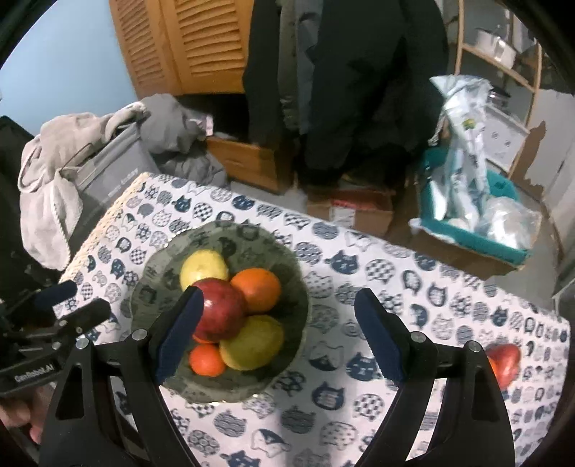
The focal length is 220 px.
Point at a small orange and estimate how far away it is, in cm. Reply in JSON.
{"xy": [258, 284], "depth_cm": 25.2}
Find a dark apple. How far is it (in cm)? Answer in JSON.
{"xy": [222, 320], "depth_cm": 19.4}
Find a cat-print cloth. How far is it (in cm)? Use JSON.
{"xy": [320, 414], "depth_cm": 18.3}
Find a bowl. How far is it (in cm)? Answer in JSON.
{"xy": [244, 245], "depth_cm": 33.9}
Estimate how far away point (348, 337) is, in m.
0.236
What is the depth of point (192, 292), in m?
0.103
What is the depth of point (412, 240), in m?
0.429
